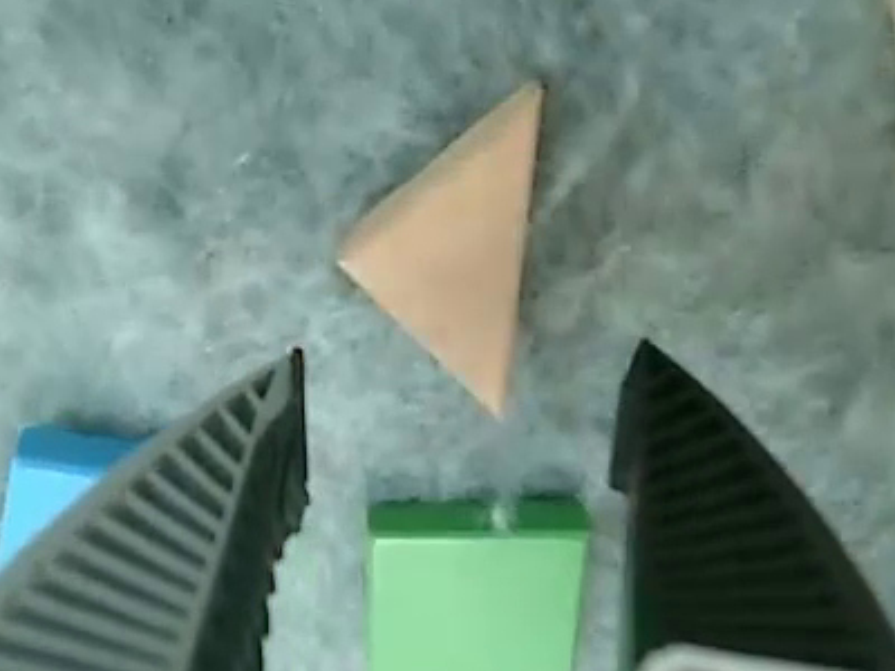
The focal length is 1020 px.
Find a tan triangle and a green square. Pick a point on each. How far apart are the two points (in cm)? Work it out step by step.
Tan triangle: at (455, 256), depth ~ 13.0 cm
Green square: at (479, 589), depth ~ 16.0 cm
Gap across the image ~ 5.3 cm
Depth gap = 16.0 - 13.0 = 3.0 cm
Distance = sqrt(gap across the image**2 + depth gap**2) = sqrt(5.3**2 + 3.0**2) = 6.1 cm
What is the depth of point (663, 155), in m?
0.133
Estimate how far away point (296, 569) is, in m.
0.166
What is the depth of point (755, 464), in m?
0.101
